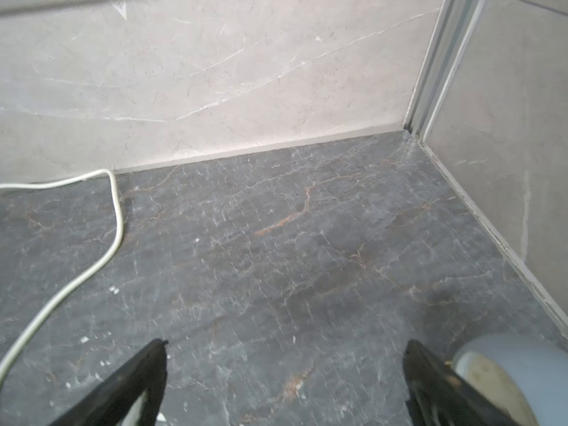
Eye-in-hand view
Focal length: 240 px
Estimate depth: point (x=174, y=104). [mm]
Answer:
The depth is 385 mm.
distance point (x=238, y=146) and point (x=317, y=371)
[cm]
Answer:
Best guess: 35.7 cm.
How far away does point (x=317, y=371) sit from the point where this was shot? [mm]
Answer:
Somewhere near 227 mm.
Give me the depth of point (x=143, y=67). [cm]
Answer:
About 34.5 cm from the camera.
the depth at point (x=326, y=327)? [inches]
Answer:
Around 9.8 in.
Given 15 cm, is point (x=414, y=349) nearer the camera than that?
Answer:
yes
